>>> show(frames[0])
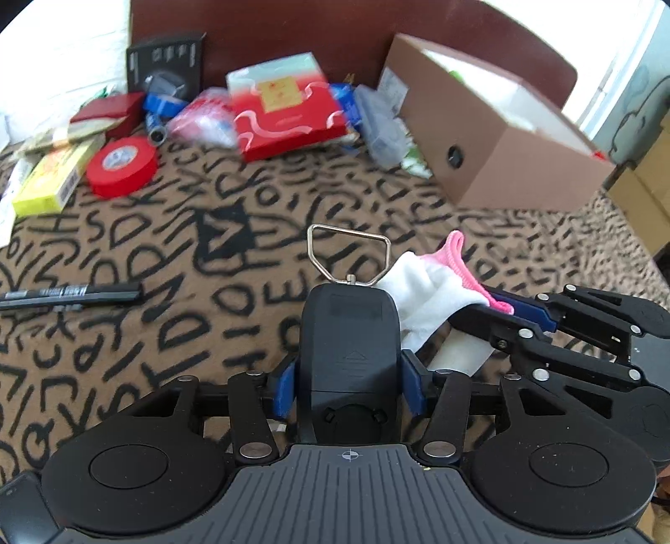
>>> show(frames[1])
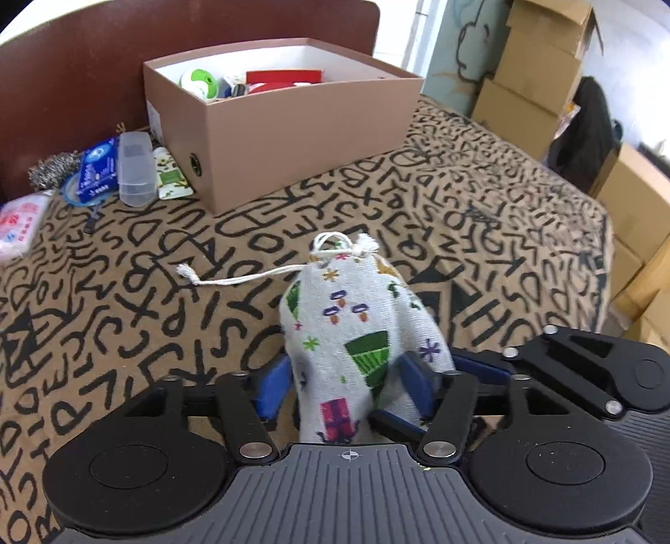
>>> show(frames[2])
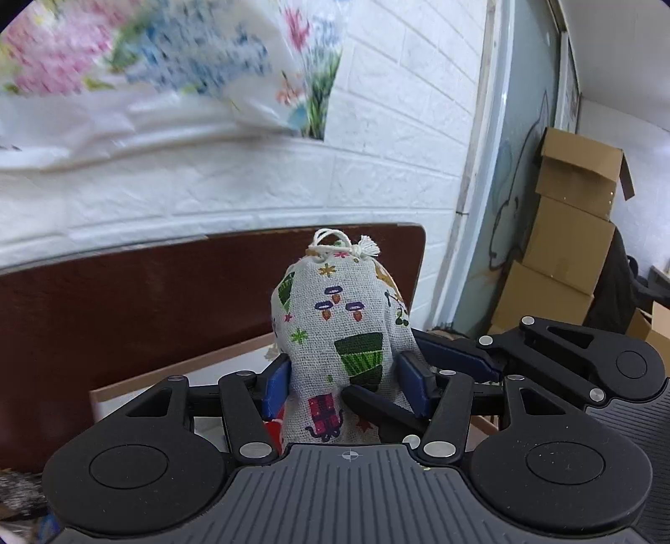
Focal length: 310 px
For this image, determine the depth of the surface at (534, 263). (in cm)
105.1
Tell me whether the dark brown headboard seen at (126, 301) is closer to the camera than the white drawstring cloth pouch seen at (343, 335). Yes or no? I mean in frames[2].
no
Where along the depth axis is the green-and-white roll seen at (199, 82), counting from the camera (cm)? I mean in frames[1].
30.7
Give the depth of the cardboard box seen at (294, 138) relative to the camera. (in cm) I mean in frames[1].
29.0
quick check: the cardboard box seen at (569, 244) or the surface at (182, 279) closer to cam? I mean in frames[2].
surface at (182, 279)
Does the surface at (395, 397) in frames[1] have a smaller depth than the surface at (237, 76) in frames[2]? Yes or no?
yes
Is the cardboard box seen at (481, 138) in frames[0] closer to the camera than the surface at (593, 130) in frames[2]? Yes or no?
yes
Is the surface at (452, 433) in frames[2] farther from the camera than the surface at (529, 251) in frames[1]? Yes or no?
no
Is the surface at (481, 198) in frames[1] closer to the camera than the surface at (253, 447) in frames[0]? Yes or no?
no
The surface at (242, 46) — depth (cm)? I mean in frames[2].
17.2
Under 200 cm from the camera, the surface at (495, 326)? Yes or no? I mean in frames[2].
yes
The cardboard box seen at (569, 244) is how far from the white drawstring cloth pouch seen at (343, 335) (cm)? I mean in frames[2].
116.4
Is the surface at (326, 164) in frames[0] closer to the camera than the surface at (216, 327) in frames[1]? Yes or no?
no
